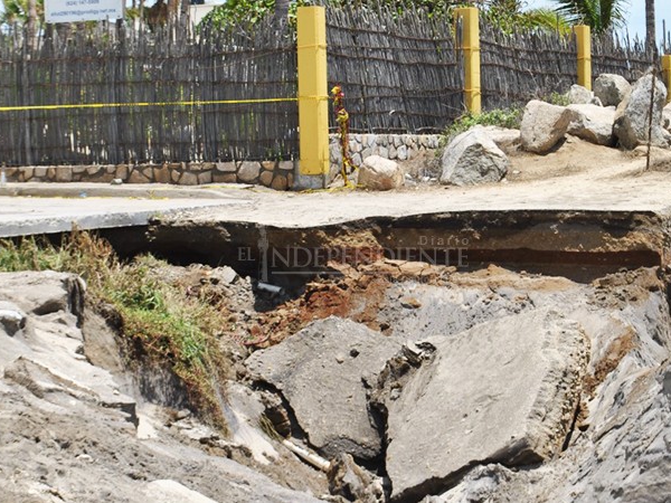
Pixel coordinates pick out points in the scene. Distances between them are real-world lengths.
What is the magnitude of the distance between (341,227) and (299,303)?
0.70m

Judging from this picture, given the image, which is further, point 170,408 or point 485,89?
point 485,89

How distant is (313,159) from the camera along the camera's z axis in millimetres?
13381

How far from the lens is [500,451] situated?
6084 millimetres

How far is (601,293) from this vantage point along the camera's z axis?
8758 millimetres

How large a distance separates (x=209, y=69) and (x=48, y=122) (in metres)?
2.39

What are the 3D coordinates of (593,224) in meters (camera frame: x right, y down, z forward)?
(1.98, -0.21, 8.91)

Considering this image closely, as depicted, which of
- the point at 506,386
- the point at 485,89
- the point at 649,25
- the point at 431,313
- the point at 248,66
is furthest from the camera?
the point at 649,25

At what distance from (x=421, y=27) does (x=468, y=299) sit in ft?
22.9

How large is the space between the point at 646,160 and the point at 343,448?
255 inches

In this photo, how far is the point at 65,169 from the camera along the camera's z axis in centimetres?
1447

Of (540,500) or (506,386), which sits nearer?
(540,500)

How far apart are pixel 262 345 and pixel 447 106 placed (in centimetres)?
760

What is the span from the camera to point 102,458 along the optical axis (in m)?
4.93

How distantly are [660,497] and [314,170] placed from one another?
8.98m

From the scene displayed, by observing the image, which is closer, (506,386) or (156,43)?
(506,386)

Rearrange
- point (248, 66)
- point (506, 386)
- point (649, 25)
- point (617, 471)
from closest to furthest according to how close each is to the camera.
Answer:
point (617, 471), point (506, 386), point (248, 66), point (649, 25)

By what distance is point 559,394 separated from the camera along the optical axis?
6414 mm

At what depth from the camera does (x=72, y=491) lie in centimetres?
451

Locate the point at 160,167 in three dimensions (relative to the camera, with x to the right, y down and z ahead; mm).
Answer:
(-2100, -1014, 14044)

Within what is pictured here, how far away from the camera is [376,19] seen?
14455 millimetres

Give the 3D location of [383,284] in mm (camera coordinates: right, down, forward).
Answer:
(377, 261, 9245)

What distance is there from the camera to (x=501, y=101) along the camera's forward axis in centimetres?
1664
